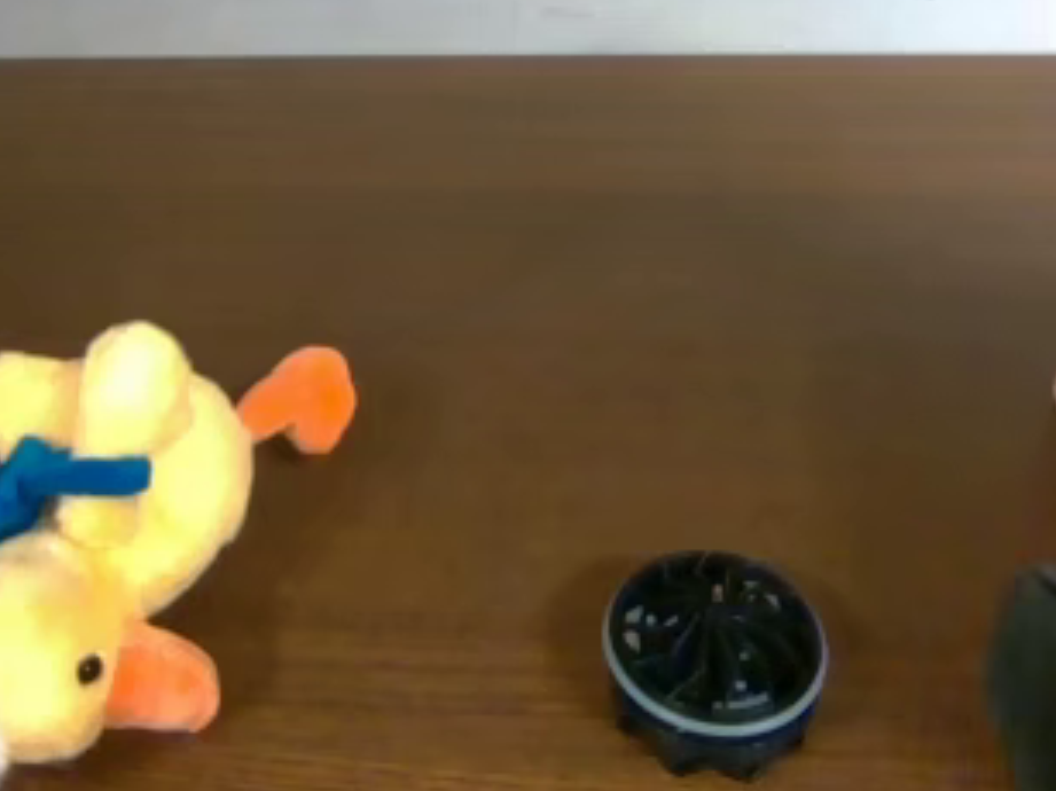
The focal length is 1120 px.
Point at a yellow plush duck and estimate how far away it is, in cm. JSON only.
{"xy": [115, 435], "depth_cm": 27.7}
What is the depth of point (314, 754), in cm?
27.0
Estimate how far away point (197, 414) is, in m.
0.29
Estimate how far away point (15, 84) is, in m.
0.64
